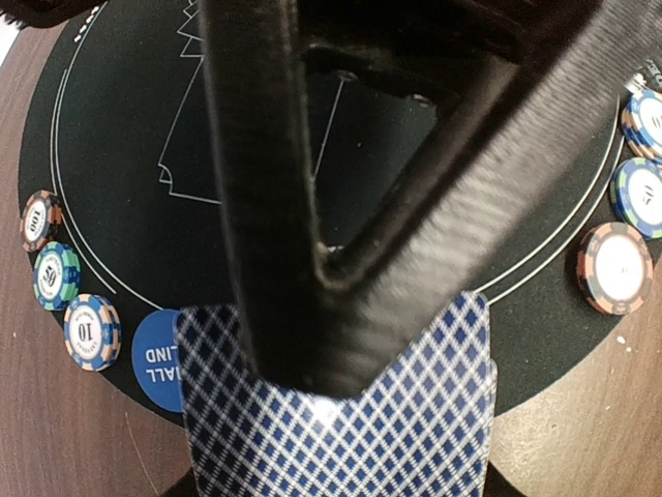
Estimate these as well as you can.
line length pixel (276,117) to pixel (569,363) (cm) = 15
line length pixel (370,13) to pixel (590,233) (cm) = 12
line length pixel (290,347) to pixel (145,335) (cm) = 14
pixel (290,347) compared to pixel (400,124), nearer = pixel (290,347)
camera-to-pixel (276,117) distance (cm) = 3
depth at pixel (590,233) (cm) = 12
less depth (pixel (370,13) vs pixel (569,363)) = pixel (370,13)
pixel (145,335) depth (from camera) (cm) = 15
